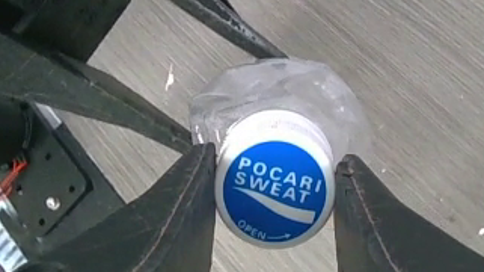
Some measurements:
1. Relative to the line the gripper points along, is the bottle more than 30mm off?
No
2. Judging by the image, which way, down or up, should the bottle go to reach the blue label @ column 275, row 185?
Down
